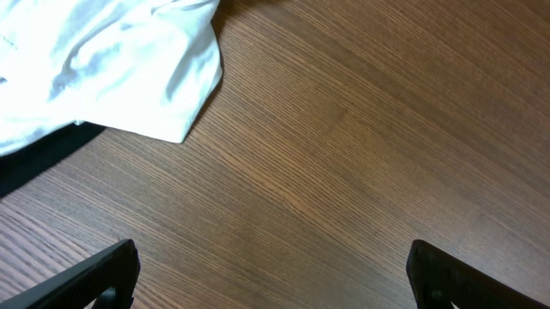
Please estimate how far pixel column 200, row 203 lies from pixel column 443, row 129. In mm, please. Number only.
227
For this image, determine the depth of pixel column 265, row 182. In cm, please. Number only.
23.9
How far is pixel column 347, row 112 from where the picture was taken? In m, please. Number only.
0.244
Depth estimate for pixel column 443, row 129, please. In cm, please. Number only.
25.4
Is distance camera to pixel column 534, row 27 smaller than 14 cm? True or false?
false
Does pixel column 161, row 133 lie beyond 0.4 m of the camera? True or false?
false
